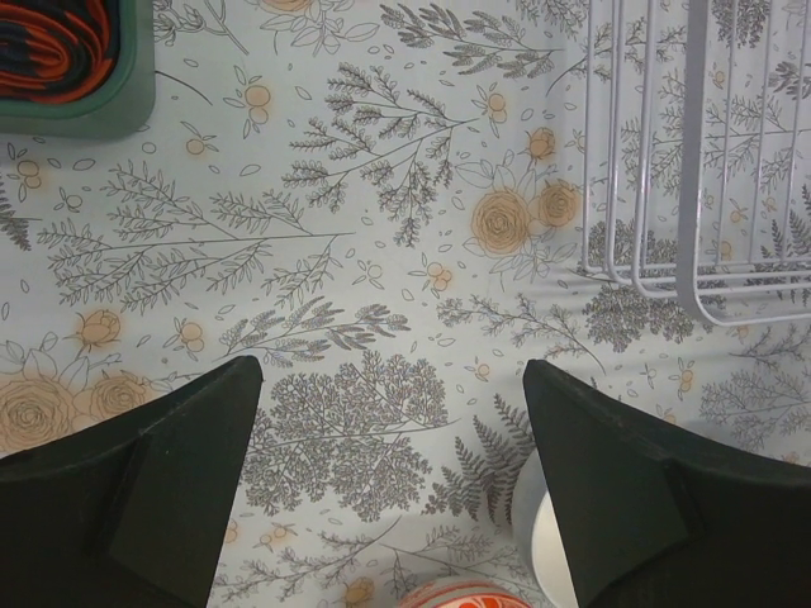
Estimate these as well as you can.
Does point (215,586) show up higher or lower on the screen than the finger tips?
lower
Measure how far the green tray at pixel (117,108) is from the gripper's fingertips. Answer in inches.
approximately 5.8 inches
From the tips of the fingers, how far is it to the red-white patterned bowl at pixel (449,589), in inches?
approximately 7.5 inches
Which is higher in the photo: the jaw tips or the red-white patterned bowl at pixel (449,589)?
the jaw tips
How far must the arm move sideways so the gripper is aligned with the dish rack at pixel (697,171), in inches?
right 4.9 inches
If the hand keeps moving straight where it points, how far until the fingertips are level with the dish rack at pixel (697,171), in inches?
approximately 3.6 inches
